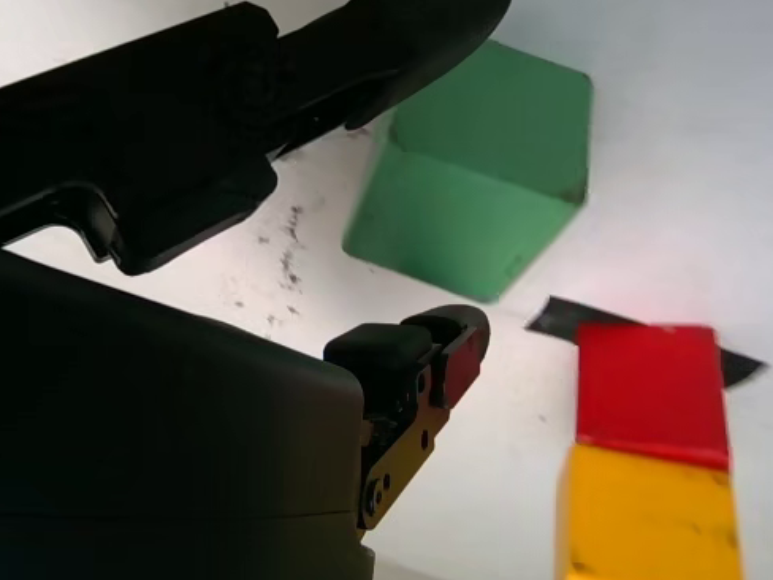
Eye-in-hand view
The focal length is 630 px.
In a camera coordinate system whose z axis points into the scene, would the red block at (650,381) sit at a higher z than the green block at (477,183)?
Answer: Yes
Trading the positions of the red block at (650,381) and the green block at (477,183), which of them, the green block at (477,183) or the red block at (650,381), moves to the right?
Answer: The green block
In a frame centered on the red block at (650,381) with image x pointing right, is the x coordinate of the green block at (477,183) negative or positive?
Answer: Negative
Suppose the image is mirrored across its vertical midline. Is the yellow block at (647,526) then left or right of centre?
Answer: Left
After a quarter turn clockwise of the image, which of the red block at (650,381) or the green block at (477,183) lies closer to the left edge?
Answer: The red block
